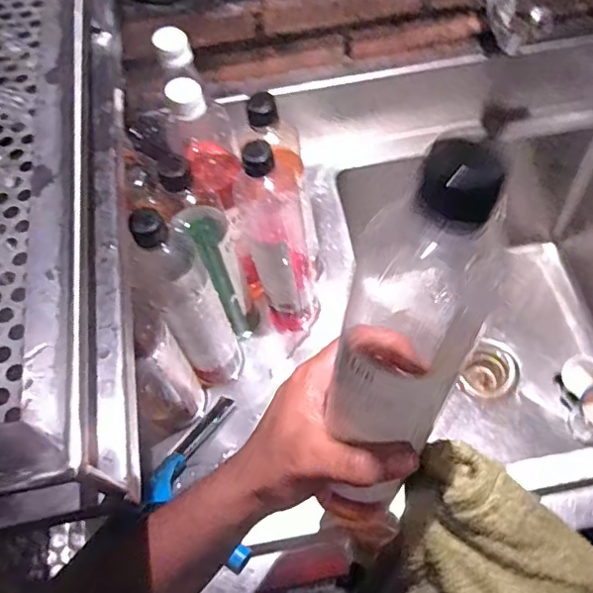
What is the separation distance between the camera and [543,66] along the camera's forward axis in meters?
0.842

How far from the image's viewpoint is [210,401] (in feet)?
2.292

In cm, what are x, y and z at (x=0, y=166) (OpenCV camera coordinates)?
(-17.9, -7.5, 37.1)

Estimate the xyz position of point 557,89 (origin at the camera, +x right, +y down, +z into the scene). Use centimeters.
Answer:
(40.3, -30.4, 86.1)

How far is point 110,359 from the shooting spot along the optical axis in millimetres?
285

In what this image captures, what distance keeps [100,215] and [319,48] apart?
571 mm

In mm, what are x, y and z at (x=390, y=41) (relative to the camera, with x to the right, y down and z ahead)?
(139, -346, 820)

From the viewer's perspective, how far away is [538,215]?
1046 millimetres

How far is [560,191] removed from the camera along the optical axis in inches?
37.88

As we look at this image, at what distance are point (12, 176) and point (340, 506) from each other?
0.306 metres

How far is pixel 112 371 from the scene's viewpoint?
0.928 feet

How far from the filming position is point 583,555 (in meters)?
0.283

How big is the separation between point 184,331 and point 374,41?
19.69 inches

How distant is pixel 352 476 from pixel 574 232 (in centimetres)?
92.4

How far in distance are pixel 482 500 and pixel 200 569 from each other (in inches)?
7.39

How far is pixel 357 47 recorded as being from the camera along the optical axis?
820mm

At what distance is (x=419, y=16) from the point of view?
801mm
